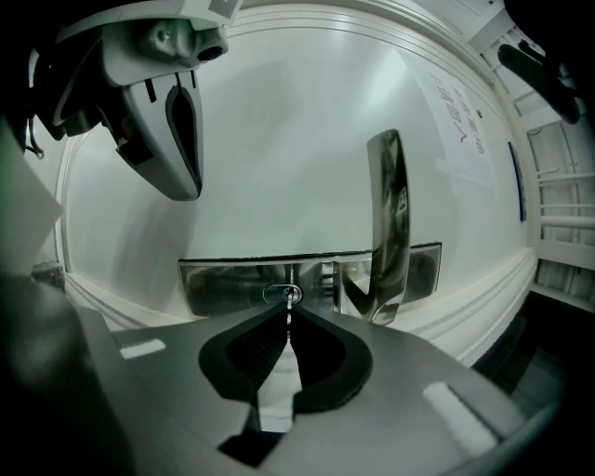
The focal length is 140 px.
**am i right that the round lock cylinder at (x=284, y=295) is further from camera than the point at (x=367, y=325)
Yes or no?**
yes

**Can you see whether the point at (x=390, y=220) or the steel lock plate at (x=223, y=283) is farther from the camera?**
the steel lock plate at (x=223, y=283)

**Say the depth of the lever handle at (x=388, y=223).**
~7.8 centimeters

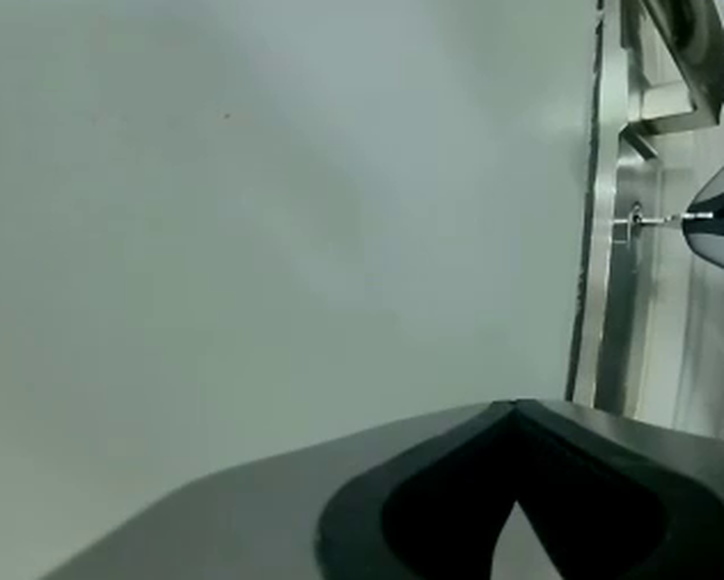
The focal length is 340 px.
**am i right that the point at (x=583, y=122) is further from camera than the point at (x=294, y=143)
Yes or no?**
yes

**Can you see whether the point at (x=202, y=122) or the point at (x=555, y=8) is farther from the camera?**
the point at (x=555, y=8)

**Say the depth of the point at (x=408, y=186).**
~9.9 centimeters

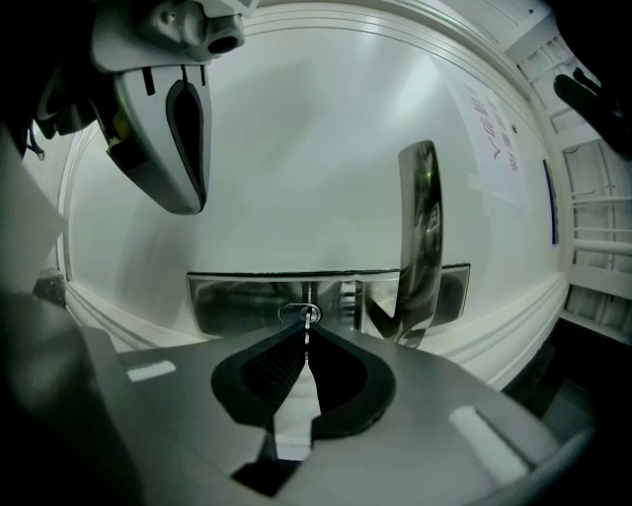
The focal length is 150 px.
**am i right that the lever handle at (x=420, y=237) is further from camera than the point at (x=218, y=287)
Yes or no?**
no

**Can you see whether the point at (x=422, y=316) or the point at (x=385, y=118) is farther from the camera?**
the point at (x=385, y=118)

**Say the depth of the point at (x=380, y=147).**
~13.0 centimeters

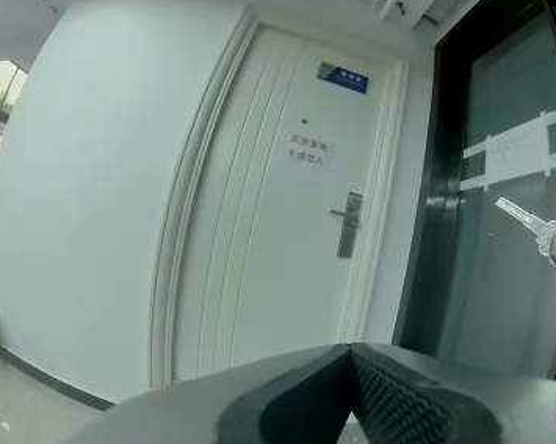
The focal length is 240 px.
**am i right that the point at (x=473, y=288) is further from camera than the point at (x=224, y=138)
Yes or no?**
no

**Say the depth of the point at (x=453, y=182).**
~98.5 centimeters

